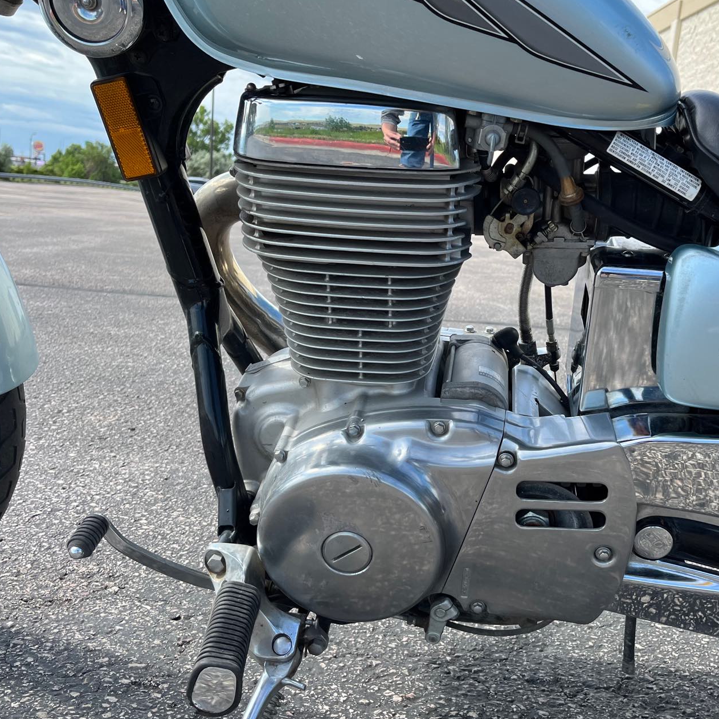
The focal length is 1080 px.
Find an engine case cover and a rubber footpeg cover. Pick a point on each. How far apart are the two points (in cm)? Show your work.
Engine case cover: at (360, 486), depth ≈ 94.3 cm
Rubber footpeg cover: at (225, 650), depth ≈ 91.5 cm
Difference across the image ≈ 17.6 cm
Depth difference = 94.3 − 91.5 = 2.8 cm
Straight-line distance = √(difference across the image² + depth difference²) = √(17.6² + 2.8²) = 17.8 cm
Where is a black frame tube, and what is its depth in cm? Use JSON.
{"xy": [183, 236], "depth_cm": 104.5}
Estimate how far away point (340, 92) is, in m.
0.91
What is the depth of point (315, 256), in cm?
93.0
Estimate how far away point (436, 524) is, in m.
0.94
